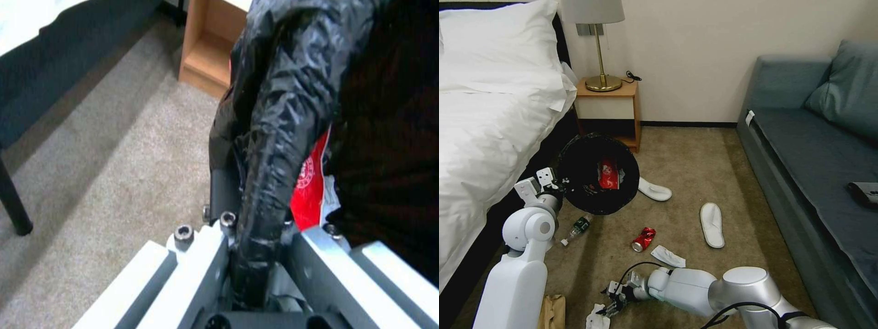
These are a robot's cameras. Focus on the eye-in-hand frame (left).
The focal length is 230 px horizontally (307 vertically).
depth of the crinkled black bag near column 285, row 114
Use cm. About 7.4 cm.
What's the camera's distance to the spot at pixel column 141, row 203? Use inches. 22.9 in, roughly.
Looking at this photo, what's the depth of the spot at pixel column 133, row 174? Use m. Roughly 0.616 m from the viewpoint.
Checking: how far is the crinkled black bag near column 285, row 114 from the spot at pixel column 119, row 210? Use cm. That's roughly 55.6 cm.
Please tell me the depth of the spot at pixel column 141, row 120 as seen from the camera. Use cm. 73.2 cm.
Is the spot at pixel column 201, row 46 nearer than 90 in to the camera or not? yes
